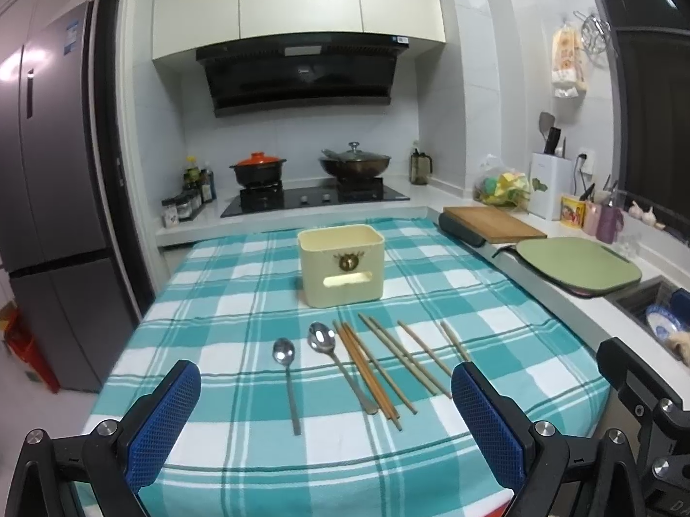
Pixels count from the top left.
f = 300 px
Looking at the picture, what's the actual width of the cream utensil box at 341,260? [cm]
16
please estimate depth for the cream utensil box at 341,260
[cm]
55
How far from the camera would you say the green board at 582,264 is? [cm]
52
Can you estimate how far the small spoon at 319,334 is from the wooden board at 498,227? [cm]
61
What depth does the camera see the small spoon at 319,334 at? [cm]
49
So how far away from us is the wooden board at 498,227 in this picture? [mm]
743
